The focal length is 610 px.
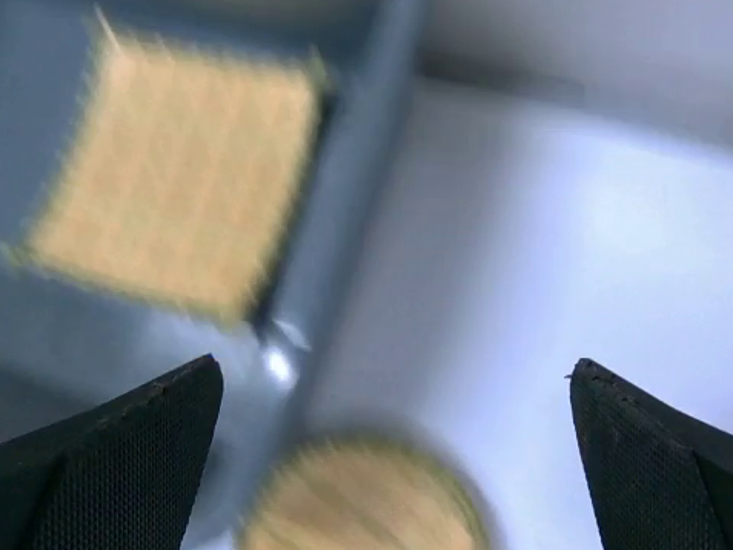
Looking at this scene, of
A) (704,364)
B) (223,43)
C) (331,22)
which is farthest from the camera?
(223,43)

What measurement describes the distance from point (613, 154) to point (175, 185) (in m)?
0.321

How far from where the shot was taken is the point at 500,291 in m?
0.423

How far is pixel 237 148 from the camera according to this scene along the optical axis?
45.5 centimetres

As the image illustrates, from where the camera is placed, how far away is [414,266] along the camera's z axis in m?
0.440

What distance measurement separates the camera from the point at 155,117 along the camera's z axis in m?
0.478

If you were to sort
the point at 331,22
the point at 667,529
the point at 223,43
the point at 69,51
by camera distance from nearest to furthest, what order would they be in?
the point at 667,529, the point at 331,22, the point at 223,43, the point at 69,51

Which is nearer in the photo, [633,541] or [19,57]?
[633,541]

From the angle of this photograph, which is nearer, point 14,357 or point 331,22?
point 331,22

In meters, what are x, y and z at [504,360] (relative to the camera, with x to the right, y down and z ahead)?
(0.097, 0.060, 0.413)

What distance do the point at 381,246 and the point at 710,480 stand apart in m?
0.378

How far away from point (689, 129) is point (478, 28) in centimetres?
16.6

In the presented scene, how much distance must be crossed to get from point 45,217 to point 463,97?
0.354m

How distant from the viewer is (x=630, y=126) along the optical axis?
42.1 centimetres

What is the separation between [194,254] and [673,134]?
1.154ft

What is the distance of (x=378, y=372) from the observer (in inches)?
17.07

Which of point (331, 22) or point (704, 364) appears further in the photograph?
point (331, 22)

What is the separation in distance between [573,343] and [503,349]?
4.9 centimetres

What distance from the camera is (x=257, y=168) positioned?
44.6 centimetres

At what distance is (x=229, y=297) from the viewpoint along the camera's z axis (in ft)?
1.389

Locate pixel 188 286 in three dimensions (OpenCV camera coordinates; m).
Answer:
(-0.124, 0.008, 0.435)

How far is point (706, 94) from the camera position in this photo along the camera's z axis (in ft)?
1.313

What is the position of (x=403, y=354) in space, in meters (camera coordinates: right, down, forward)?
(0.027, 0.057, 0.432)
